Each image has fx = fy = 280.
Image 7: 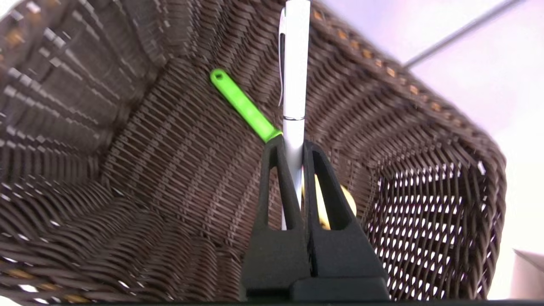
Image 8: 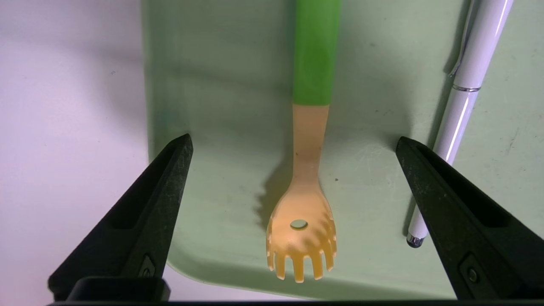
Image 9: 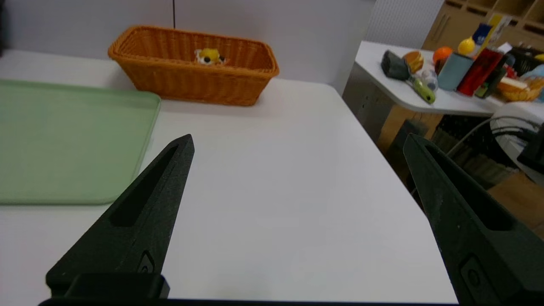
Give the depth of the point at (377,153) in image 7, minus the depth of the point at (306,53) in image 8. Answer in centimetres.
16.0 centimeters
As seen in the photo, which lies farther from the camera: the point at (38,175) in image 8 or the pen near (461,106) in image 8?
the point at (38,175) in image 8
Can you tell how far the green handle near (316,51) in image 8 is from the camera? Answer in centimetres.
9.4 centimeters
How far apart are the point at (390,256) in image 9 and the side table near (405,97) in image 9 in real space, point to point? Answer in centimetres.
56.7 centimeters
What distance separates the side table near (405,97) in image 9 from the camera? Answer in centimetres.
76.3 centimeters
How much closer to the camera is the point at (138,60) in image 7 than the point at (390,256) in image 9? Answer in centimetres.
13.3 centimeters
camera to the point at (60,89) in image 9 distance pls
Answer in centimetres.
47.3 centimeters
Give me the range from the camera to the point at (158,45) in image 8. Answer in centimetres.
10.8 centimeters
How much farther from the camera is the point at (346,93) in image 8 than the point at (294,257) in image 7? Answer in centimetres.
3.8 centimeters
